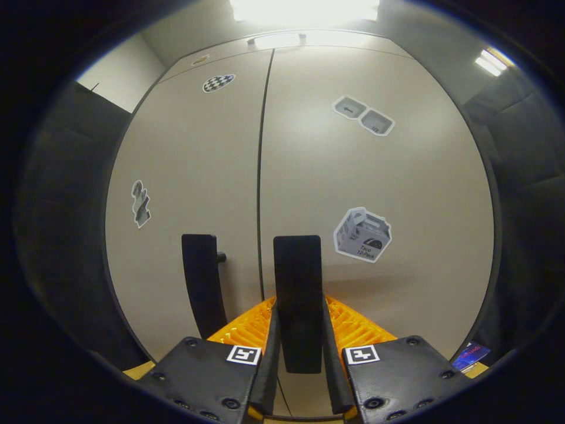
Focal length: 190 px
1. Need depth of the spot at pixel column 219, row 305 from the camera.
Maybe 4.3 inches.
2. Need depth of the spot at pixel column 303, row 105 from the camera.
Maybe 6.5 inches.
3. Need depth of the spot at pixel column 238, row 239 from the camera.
Maybe 6.2 inches.
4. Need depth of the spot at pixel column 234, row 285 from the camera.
Maybe 6.0 inches.
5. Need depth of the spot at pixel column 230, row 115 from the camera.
Maybe 7.1 inches.
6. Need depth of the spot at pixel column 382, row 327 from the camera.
Maybe 4.8 inches.
